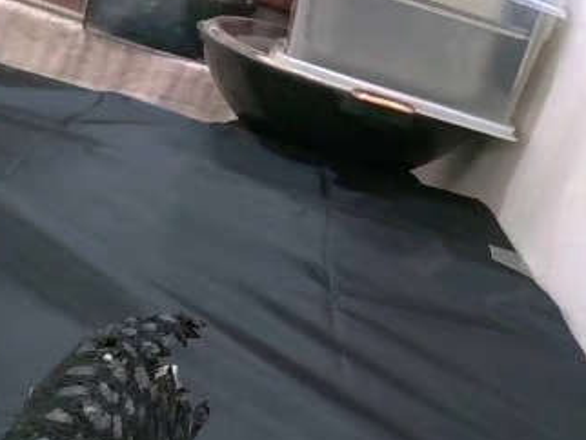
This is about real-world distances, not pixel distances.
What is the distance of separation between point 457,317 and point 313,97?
0.36 meters

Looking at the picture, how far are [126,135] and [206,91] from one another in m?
0.47

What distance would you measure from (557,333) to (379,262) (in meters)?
0.16

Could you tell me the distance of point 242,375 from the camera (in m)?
0.40

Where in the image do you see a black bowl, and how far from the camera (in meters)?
(321, 95), 0.826 meters

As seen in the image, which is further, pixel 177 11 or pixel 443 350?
pixel 177 11

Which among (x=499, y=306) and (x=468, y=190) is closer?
(x=499, y=306)

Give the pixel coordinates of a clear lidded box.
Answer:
(419, 22)

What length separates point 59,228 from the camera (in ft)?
1.68

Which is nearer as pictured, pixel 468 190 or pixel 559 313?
pixel 559 313

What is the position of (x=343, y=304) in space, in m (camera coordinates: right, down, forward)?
(0.036, 0.061, 0.524)

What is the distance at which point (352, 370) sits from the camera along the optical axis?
439 millimetres

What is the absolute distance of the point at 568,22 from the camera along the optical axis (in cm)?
79.7

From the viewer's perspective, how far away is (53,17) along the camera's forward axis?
1167 mm

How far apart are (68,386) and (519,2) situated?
31.52 inches

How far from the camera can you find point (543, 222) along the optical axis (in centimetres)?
72.5

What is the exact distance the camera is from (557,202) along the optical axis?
0.71 m

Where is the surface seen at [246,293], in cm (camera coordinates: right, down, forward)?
(-3.1, 5.1, 49.8)

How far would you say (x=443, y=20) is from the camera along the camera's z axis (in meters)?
0.81
